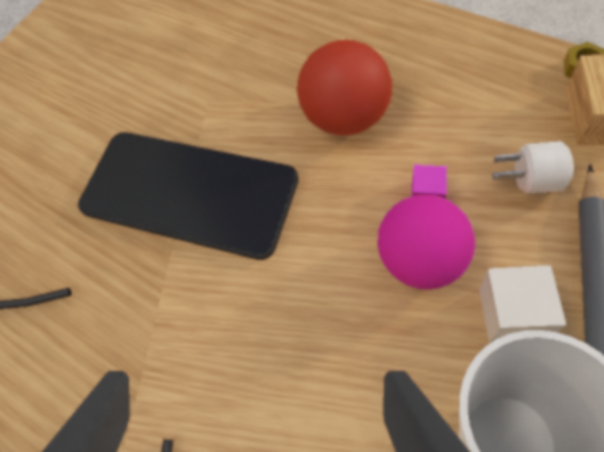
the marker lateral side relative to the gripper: right
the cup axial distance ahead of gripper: 146 mm
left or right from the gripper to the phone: left
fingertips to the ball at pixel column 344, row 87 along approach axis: 241 mm
